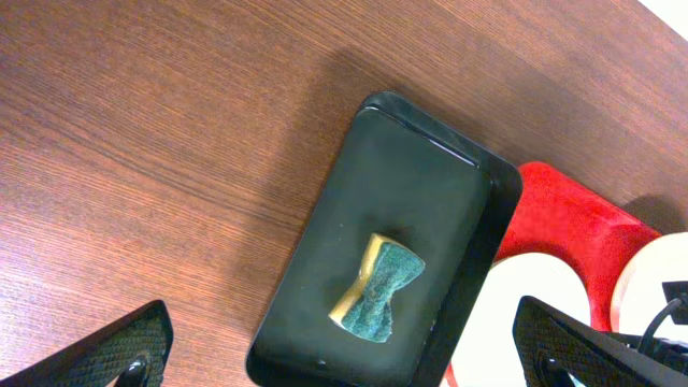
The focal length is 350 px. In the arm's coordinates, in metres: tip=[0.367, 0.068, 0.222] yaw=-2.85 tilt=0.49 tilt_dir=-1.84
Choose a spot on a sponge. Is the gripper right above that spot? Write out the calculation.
Sponge: at (378, 289)
Going straight down, the gripper lands at: (273, 219)
Offset right in the image ~ 0.094 m
Offset up in the image ~ -0.064 m
Image right, in the arm's axes = (cos(yaw), sin(yaw)) = (cos(-2.85), sin(-2.85)) = (-0.958, -0.287)
Image up, in the arm's axes = (-sin(yaw), cos(yaw)) = (0.287, -0.958)
Move = offset right * image right + offset up * image up = 0.094 * (-0.958, -0.287) + (-0.064) * (0.287, -0.958) = (-0.108, 0.034) m
New position = tip + move = (0.367, 0.068) + (-0.108, 0.034) = (0.259, 0.102) m
Length of the move = sqrt((-0.108)**2 + 0.034**2) = 0.113 m
Lined up (within 0.02 m)? 0.113 >= 0.02, so no
